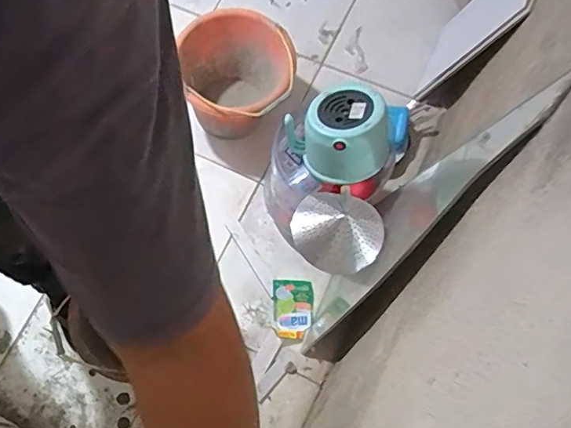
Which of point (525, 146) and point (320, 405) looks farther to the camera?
point (320, 405)

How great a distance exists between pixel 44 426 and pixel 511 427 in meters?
0.98

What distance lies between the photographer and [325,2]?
5.033 feet

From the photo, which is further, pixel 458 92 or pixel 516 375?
pixel 458 92

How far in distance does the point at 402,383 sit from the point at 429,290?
0.18m

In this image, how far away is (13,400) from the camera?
1018 millimetres

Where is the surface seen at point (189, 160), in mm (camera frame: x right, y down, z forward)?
(-48, -25, 242)

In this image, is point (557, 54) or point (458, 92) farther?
point (458, 92)

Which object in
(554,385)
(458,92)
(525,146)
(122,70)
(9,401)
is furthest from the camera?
(458,92)

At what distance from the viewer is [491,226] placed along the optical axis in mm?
748

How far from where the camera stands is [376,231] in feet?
3.48

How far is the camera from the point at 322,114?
40.47 inches

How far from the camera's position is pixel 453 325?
2.271 ft

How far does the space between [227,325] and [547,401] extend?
28.2 cm

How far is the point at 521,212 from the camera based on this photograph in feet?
2.24

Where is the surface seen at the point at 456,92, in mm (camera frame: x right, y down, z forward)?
(401, -282, 1398)

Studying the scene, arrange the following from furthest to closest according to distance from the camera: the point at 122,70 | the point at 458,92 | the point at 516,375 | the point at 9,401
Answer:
the point at 458,92 > the point at 9,401 > the point at 516,375 > the point at 122,70

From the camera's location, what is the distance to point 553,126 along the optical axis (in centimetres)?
75.5

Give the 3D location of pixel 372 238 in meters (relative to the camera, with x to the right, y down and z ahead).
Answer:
(0.166, 0.058, 1.061)

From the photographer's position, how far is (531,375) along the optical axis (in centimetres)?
46.6

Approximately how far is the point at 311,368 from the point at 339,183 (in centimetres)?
42.5

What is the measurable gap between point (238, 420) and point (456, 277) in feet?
1.75

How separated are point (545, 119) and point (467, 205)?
6.36 inches
